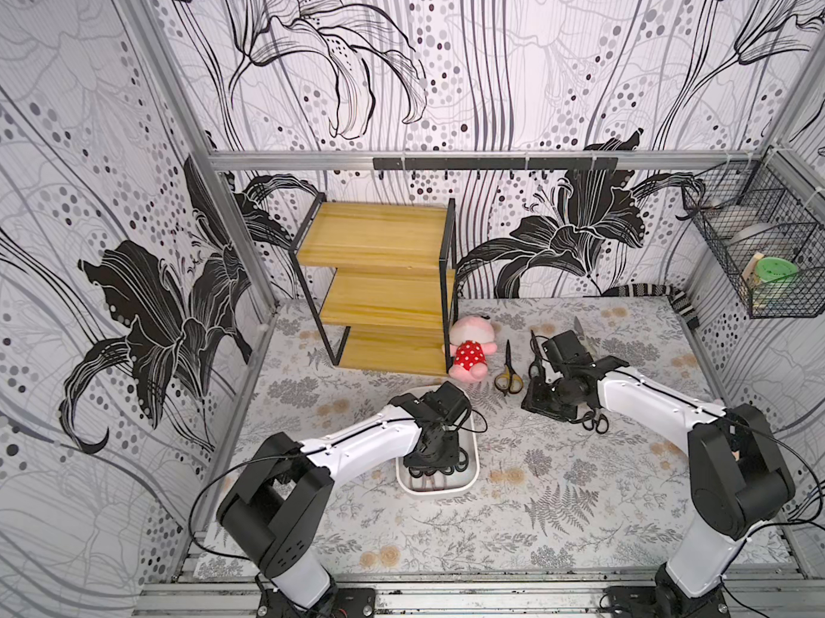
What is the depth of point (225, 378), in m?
1.049
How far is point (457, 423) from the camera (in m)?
0.750
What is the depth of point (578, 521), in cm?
85.2
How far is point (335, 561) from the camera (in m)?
0.811
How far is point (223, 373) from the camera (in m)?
1.044
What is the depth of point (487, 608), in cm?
76.5
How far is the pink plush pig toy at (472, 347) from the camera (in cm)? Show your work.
Edges: (471, 380), (474, 314)
True span ≈ 16.6 cm
Span in the image = √((474 − 471)² + (380 − 314)²) = 66 px
Focal length ≈ 440 px
Depth = focal length × true span ÷ span in the image = 440 × 16.6 ÷ 66 = 110.7 cm
